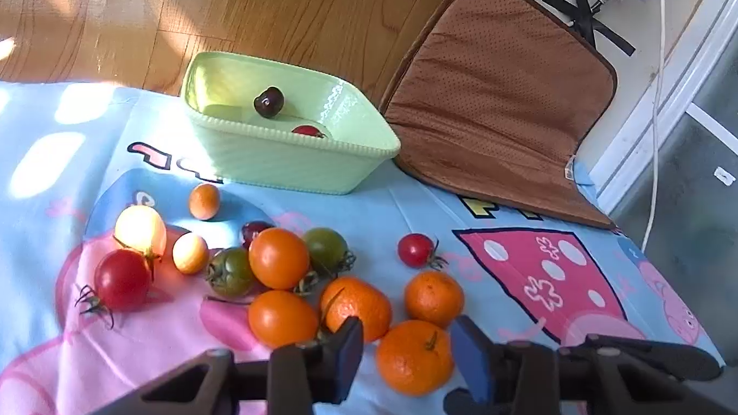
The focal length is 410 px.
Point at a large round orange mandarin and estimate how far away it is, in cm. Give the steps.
Position in the image: (344, 298)
Opposite edges: (321, 296), (391, 321)
Size in pixels = √((391 − 321)² + (321 − 296)²) = 74 px
Actual size ≈ 3.8 cm
Distance = focal length × actual size / size in pixels = 410 × 3.8 / 74 = 21.1 cm
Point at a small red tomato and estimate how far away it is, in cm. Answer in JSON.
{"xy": [121, 279], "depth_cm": 14.9}
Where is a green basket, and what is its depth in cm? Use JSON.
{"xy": [251, 148], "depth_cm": 25.3}
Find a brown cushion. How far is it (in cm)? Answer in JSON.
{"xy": [495, 97], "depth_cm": 52.8}
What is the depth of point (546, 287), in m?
0.35
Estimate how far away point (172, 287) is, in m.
0.18
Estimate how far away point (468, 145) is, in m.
0.55
